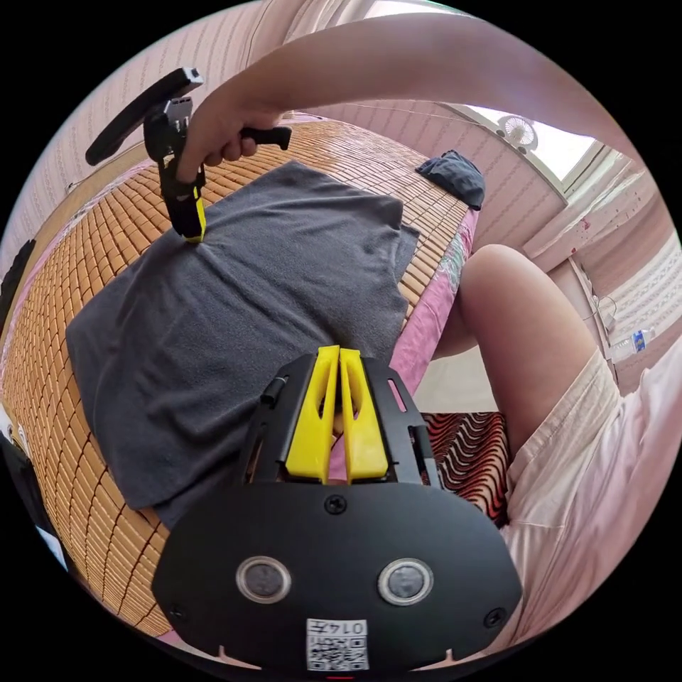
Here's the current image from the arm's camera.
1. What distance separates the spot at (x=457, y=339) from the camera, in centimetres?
approx. 41.2 cm
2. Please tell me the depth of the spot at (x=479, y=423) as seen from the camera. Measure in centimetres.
approx. 25.7 cm
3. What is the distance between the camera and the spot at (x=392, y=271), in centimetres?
approx. 24.7 cm
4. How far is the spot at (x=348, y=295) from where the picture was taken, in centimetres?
approx. 21.4 cm
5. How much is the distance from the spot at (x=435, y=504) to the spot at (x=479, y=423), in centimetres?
approx. 29.2 cm
